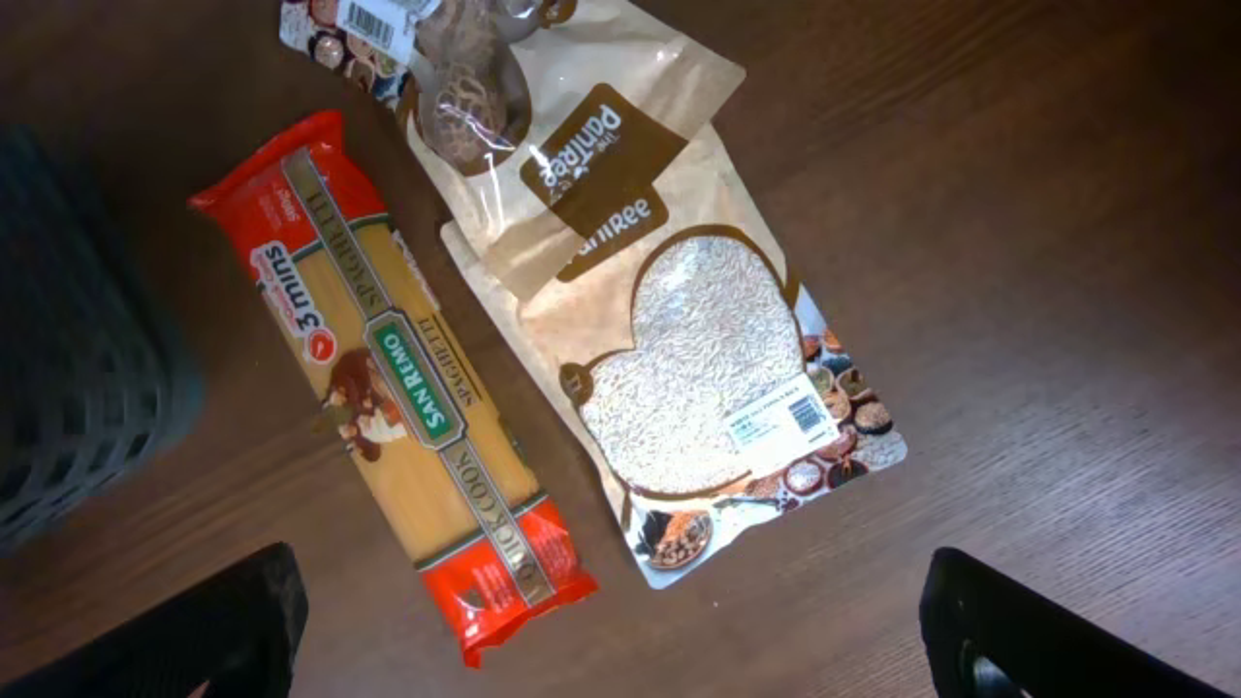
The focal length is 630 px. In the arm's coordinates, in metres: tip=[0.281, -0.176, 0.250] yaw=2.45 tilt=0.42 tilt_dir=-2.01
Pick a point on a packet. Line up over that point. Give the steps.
Packet: at (295, 206)
Spot straight below the gripper: (666, 405)
Offset right in the image ≈ -0.202 m
Offset up in the image ≈ 0.106 m
Image right, in the arm's axes = (cos(yaw), sin(yaw)) = (cos(2.45), sin(2.45)) = (-0.770, 0.638)
Image up, in the arm's axes = (-sin(yaw), cos(yaw)) = (-0.638, -0.770)
Move = offset right · image right + offset up · image up = -0.202 · (-0.770, 0.638) + 0.106 · (-0.638, -0.770) = (0.088, -0.210) m
Goal = tip + move = (0.281, -0.176) + (0.088, -0.210) = (0.369, -0.386) m
Distance to move = √(0.088² + (-0.210)²) = 0.228 m
Lined up before the move (within 0.02 m)? 0.228 ≥ 0.02, so no
